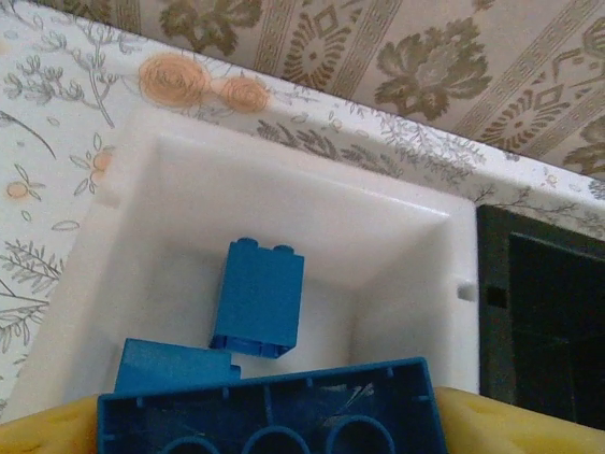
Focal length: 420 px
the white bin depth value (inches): 5.9
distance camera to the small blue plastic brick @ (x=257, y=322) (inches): 6.3
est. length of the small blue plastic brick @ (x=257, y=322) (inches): 1.8
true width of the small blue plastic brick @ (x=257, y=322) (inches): 1.2
